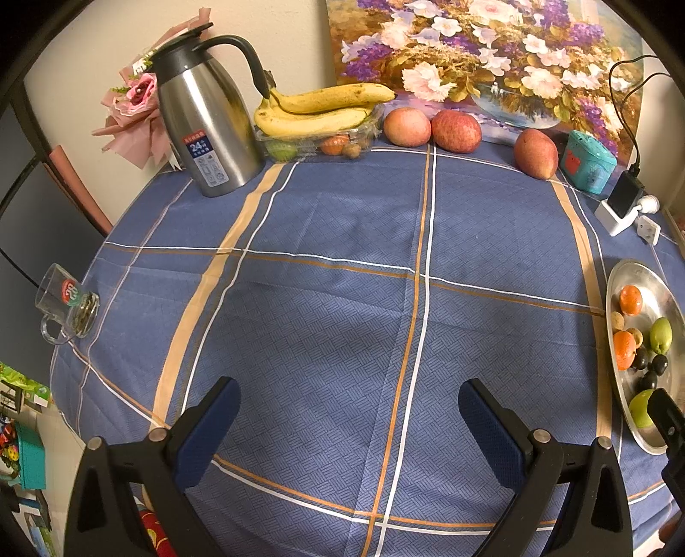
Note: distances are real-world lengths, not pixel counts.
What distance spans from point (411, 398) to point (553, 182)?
0.388m

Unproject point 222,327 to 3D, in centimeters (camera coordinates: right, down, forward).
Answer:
(-12.4, 2.6, 24.1)

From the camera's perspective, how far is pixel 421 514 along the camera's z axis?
0.141 meters

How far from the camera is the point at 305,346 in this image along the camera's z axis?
220 mm

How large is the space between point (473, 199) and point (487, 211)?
2.5 centimetres

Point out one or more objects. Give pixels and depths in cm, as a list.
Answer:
- steel jug (206, 124): 25.9 cm

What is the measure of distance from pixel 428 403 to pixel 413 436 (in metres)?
0.028

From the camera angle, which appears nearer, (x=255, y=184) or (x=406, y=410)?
(x=406, y=410)

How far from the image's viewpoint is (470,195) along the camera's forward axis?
282 millimetres

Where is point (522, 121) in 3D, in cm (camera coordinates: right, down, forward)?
(30.0, -30.6, 29.3)

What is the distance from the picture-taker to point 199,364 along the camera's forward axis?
22.4 centimetres

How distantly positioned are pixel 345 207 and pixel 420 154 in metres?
0.159

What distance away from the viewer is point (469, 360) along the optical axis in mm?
195

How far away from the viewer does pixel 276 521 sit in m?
0.148

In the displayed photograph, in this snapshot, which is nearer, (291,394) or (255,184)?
(291,394)

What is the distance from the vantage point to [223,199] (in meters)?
0.350

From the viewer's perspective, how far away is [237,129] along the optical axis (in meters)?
0.302

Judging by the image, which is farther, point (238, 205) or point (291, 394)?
point (238, 205)
